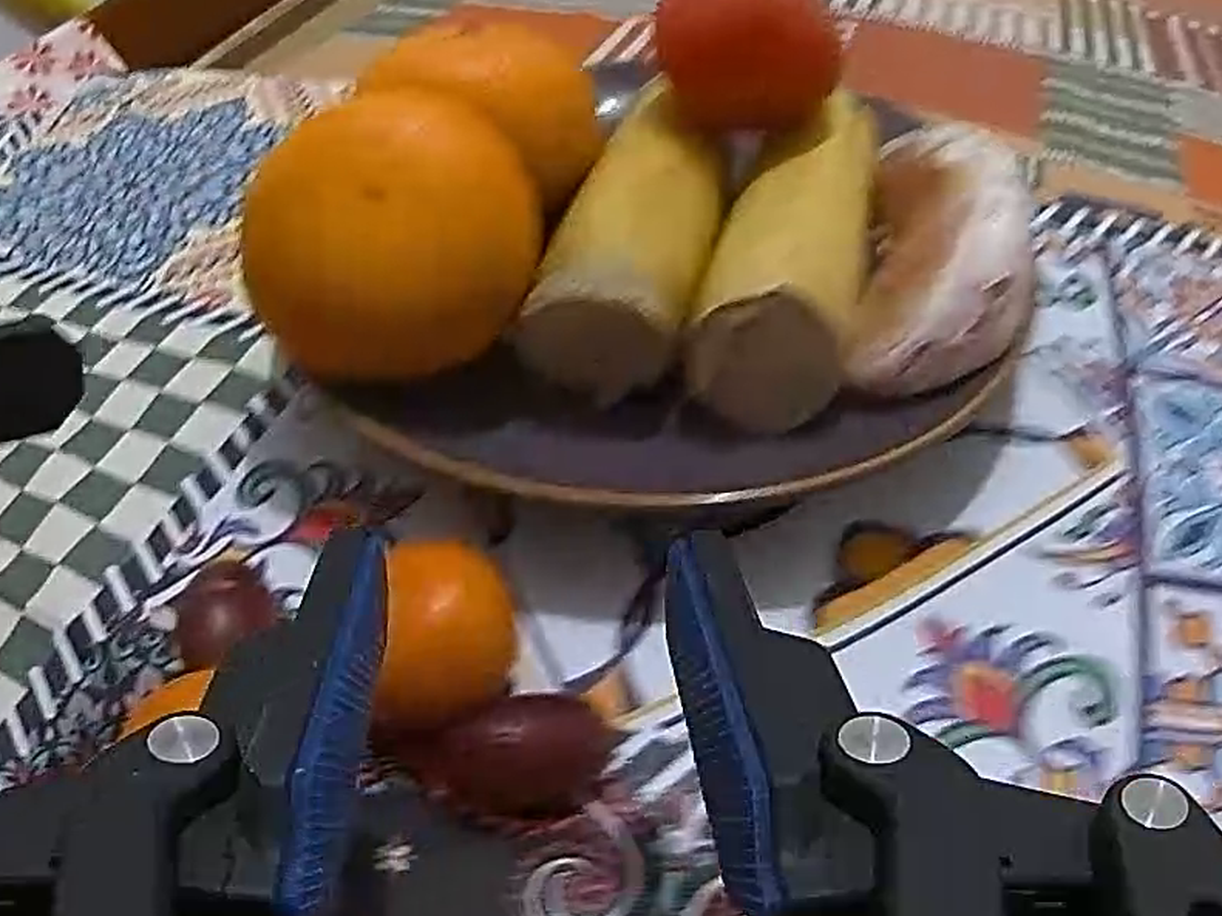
After a quarter turn clockwise of the image, which of the big orange located at (394, 229) or the red tomato located at (746, 40) lies closer to the right edge? the red tomato
If this photo were flipped upside down, would the red tomato located at (746, 40) appear below the big orange located at (394, 229)? yes
Which half of the frame is the better place to drop a tool that must not touch the big orange located at (394, 229), left or right? right
To centre the big orange located at (394, 229) in a zoomed-in view, which direction should the image itself be dragged, right or left? right
